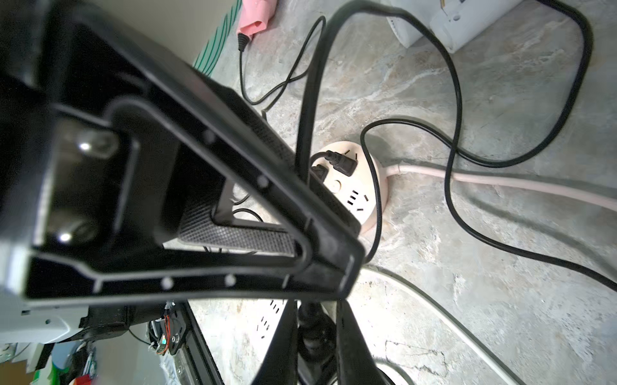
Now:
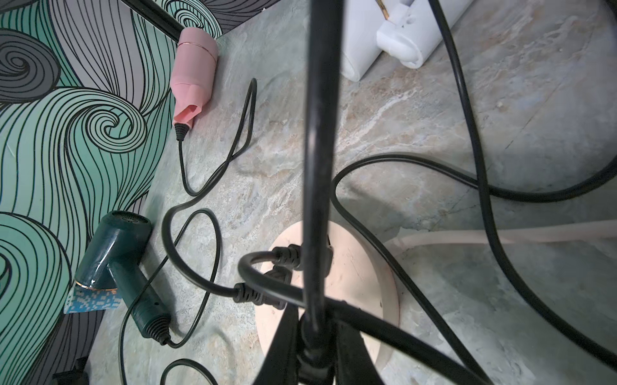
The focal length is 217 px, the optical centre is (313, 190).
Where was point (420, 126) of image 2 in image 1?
[437, 98]
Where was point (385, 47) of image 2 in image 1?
[433, 31]
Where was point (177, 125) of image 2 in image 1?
[240, 35]
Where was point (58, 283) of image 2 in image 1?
hidden
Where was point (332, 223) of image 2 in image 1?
[361, 147]
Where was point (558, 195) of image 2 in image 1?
[492, 160]
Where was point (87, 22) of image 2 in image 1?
out of view
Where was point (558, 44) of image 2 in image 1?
[543, 67]
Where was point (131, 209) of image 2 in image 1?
hidden
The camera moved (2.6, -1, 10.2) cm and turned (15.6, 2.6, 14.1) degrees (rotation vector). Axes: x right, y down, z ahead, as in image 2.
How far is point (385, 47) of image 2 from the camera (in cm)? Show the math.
In image 1: (433, 31)
Lens distortion: small, but non-square pixels can throw off triangulation
Depth ~ 17.1 cm
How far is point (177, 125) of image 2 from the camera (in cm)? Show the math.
In image 1: (240, 35)
Lens distortion: small, but non-square pixels can throw off triangulation
Depth ~ 41.2 cm
